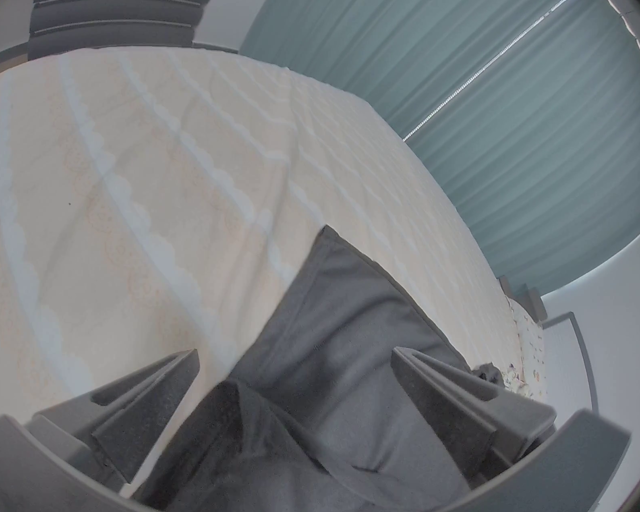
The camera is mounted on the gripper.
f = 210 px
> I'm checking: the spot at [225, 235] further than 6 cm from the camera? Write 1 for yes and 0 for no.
1
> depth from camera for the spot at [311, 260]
17.7 cm.
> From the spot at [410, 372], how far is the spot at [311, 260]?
Around 11.7 cm.
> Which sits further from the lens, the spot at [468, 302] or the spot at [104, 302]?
The spot at [468, 302] is deeper.
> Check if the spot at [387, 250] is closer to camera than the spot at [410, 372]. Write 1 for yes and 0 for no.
0
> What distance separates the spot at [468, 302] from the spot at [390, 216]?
They're about 32.1 cm apart.
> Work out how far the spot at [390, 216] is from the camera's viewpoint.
I'd estimate 34.1 cm.
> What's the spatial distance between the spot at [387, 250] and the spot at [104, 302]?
Roughly 28.9 cm.
